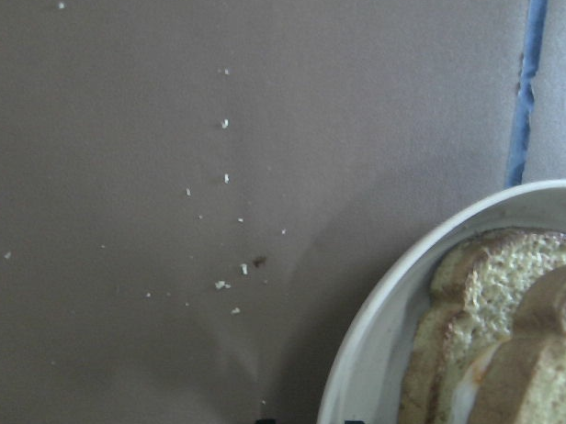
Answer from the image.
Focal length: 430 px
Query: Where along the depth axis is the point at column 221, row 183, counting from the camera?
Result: 15.1cm
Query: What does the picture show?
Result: A pale bowl holding bread sits on a brownish-grey surface scattered with small crumbs.
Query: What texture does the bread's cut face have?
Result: Porous and speckled
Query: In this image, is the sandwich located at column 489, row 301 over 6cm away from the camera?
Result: yes
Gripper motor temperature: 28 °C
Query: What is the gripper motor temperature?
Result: The gripper motor temperature is 28 °C.
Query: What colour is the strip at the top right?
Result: The strip is blue.
